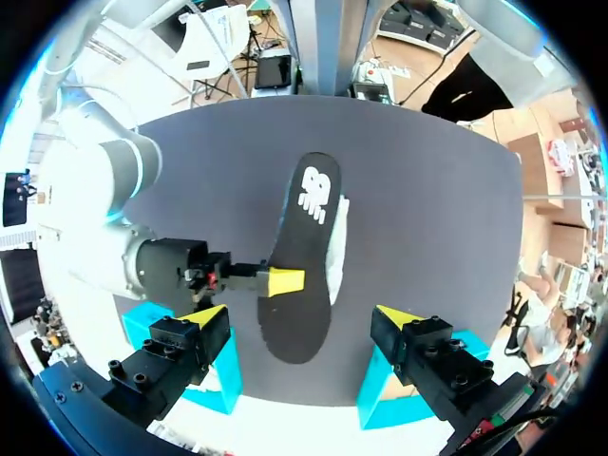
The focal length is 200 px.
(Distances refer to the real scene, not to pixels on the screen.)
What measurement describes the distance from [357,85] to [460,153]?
0.673m

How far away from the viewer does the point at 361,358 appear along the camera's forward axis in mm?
487

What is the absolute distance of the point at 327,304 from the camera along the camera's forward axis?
0.218m

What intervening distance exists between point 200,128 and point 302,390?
34.38 inches

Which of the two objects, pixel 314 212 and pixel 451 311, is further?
pixel 451 311

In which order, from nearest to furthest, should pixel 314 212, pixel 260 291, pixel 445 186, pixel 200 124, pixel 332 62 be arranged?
pixel 260 291
pixel 314 212
pixel 445 186
pixel 200 124
pixel 332 62

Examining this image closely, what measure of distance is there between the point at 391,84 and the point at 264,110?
81.7cm

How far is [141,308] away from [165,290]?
1.782 feet

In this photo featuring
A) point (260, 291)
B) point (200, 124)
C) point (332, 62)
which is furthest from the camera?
point (332, 62)

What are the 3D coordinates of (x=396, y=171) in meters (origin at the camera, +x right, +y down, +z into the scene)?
(0.231, -0.150, 0.438)

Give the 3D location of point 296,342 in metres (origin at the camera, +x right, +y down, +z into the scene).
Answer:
(-0.007, 0.135, 0.221)

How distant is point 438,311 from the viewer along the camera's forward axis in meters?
0.456

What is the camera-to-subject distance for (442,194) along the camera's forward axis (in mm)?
430

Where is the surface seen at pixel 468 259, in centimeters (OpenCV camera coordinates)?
(48.7, 7.9, 43.5)

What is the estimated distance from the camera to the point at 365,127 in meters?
0.434

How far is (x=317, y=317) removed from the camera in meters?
0.219

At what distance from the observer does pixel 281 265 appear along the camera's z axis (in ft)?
0.697

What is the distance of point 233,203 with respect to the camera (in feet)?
1.568

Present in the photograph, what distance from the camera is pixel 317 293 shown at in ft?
0.712

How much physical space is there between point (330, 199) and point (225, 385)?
1.821 ft

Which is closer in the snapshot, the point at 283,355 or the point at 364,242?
the point at 283,355

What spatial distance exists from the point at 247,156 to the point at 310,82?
0.602m

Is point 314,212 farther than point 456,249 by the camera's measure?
No
